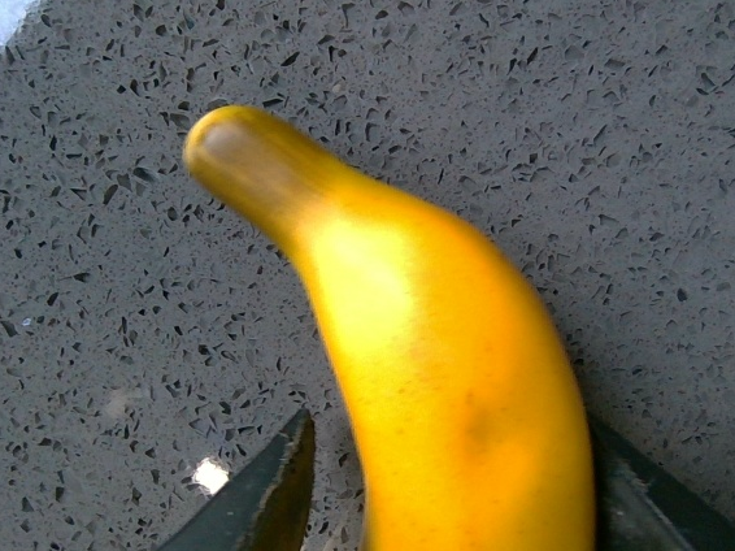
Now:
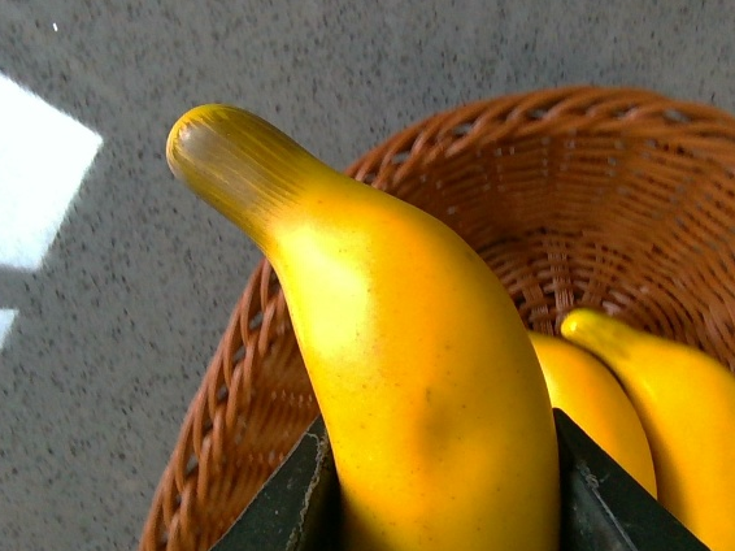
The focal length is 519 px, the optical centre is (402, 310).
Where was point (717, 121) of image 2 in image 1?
out of view
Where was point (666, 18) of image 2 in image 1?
out of view
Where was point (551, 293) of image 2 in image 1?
out of view
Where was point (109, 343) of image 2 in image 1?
out of view
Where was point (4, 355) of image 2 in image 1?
out of view
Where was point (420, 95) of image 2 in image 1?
out of view
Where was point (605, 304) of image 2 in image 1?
out of view
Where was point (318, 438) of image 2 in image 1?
on the gripper
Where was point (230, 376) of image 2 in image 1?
out of view
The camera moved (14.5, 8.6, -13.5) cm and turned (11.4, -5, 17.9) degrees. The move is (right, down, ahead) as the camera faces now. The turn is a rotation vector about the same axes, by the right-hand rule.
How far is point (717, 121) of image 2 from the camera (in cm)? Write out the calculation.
In image 1: out of view, so can't triangulate
Depth by eye ≈ 16.5 cm
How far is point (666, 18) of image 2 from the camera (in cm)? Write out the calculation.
In image 1: out of view, so can't triangulate
Depth by eye ≈ 23.4 cm
